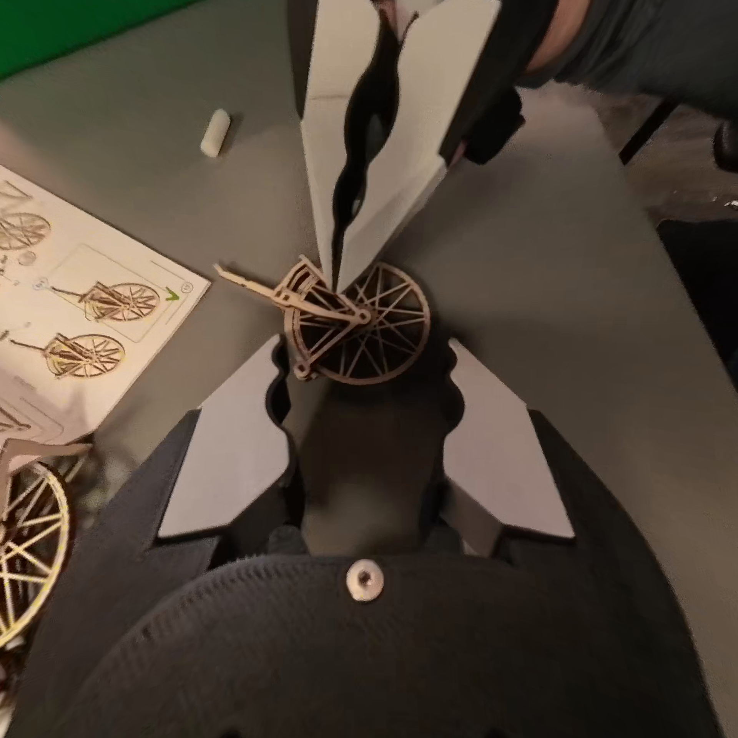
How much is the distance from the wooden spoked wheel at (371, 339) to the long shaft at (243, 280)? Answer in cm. 7.1 cm
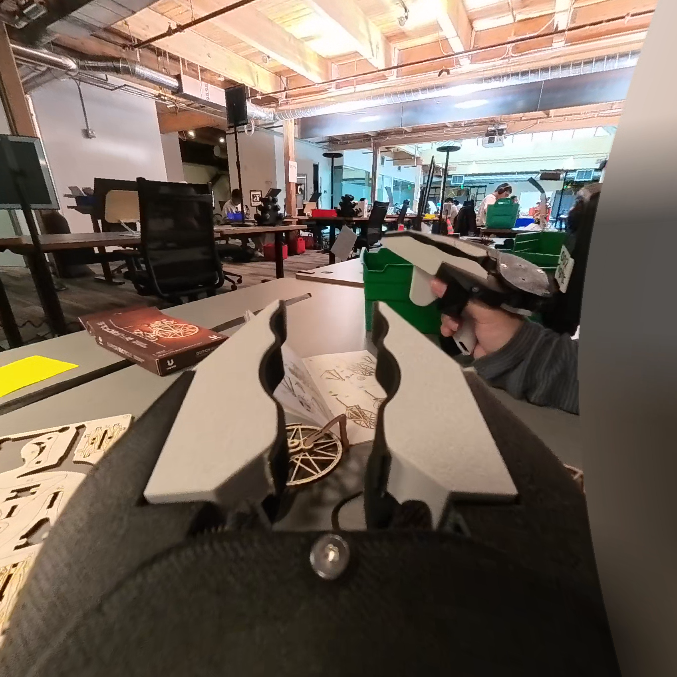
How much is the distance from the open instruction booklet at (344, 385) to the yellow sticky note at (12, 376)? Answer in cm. 35.5 cm
